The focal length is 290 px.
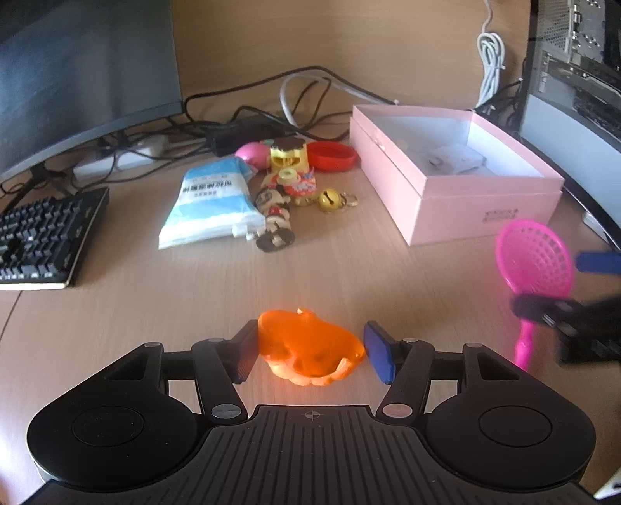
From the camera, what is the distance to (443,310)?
0.191 m

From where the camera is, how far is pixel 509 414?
50mm

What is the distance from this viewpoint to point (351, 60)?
1.211 ft

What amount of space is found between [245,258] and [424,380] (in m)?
0.184

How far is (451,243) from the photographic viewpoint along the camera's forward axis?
0.240m

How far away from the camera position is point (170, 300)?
203 millimetres

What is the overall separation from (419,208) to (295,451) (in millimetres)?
200

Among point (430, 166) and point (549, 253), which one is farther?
point (430, 166)

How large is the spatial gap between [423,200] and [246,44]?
352 mm

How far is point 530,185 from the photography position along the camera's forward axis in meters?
0.211

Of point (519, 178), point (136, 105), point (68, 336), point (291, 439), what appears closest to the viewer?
point (291, 439)

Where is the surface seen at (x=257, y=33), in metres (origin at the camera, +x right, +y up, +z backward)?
(-0.079, 0.327, -0.329)

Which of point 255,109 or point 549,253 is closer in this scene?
point 549,253

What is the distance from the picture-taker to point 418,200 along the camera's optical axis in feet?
0.688

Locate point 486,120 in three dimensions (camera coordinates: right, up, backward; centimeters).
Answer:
(24.2, 18.9, -31.8)

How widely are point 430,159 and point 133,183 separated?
0.401m

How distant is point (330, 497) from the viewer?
37 millimetres

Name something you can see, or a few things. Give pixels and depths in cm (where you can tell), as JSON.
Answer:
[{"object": "translucent orange plastic toy", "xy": [310, 351], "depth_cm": 12.5}, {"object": "curved monitor", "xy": [78, 74]}, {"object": "wooden desk", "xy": [193, 295], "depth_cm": 20.7}]
